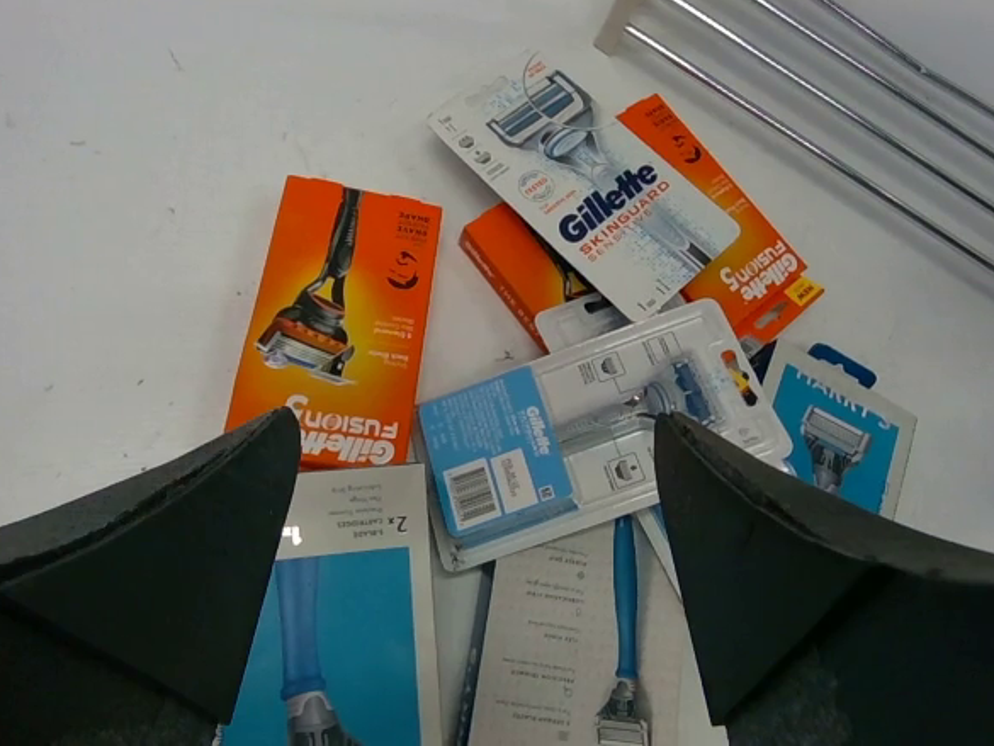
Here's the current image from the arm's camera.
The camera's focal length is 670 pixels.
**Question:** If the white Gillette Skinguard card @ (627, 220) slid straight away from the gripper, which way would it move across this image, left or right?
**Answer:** right

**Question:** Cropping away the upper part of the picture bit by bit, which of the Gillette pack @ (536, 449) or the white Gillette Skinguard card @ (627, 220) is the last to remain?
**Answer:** the Gillette pack

